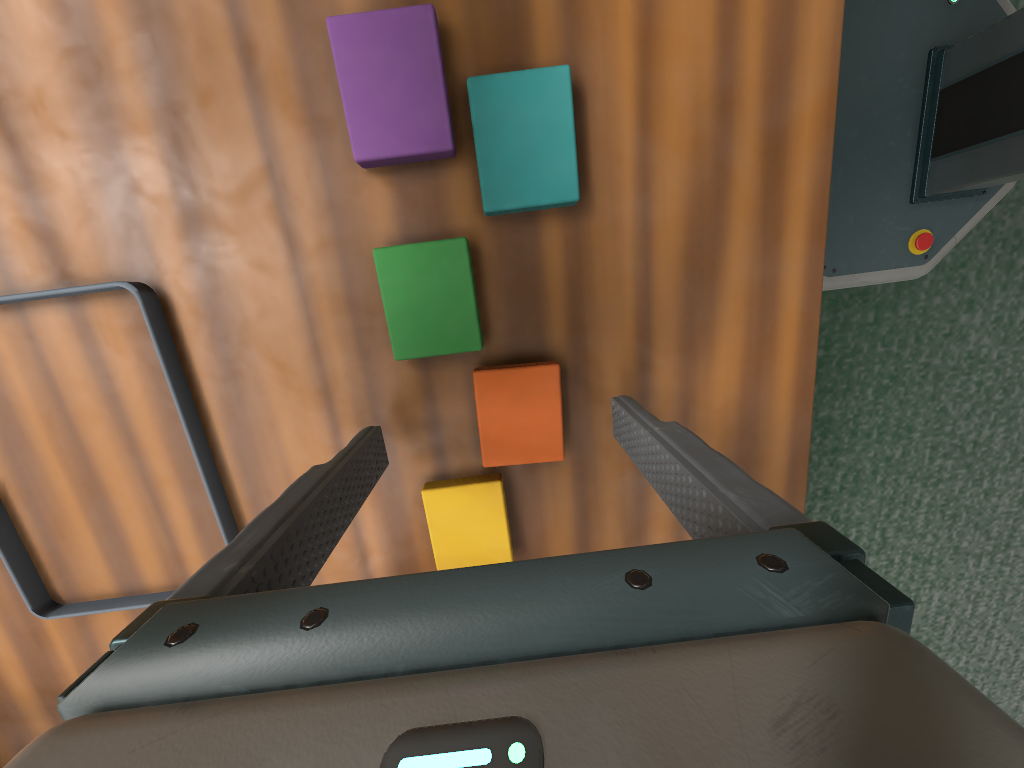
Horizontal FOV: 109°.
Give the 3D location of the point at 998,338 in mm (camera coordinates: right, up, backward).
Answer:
(1402, 131, -1054)

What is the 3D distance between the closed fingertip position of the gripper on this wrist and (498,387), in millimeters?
25

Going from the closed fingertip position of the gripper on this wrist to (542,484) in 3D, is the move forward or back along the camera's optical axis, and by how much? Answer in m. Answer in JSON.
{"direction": "forward", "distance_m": 0.030}

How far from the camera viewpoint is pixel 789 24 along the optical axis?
0.593 feet

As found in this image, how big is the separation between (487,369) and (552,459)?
6.7cm

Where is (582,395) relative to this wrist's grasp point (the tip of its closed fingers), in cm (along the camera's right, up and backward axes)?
(5.1, 1.9, -1.7)

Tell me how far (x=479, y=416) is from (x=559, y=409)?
47 mm

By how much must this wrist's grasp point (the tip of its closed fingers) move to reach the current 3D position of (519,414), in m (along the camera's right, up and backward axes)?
(0.012, 0.009, -0.006)

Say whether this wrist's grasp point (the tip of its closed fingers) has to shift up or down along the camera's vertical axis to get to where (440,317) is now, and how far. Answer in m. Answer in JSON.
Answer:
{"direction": "up", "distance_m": 0.062}

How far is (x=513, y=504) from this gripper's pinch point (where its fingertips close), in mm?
62

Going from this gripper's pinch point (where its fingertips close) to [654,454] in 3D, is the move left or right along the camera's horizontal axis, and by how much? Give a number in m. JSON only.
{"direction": "right", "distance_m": 0.065}

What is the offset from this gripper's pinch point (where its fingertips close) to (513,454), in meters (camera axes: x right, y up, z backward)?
(0.008, -0.016, -0.011)

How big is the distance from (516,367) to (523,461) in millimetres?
57

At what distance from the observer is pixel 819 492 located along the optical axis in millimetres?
1156

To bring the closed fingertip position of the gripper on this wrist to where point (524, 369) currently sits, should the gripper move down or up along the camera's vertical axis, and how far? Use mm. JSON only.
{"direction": "up", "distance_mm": 35}

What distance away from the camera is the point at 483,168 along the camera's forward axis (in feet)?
0.595

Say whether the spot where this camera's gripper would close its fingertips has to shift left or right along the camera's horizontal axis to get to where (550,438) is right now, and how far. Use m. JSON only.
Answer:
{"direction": "right", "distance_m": 0.030}

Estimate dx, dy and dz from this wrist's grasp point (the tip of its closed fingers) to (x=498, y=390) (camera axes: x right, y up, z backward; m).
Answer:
(0.000, 0.023, -0.002)

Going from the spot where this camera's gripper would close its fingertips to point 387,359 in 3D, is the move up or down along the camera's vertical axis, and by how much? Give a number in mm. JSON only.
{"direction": "up", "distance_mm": 41}

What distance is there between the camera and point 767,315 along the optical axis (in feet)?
0.704
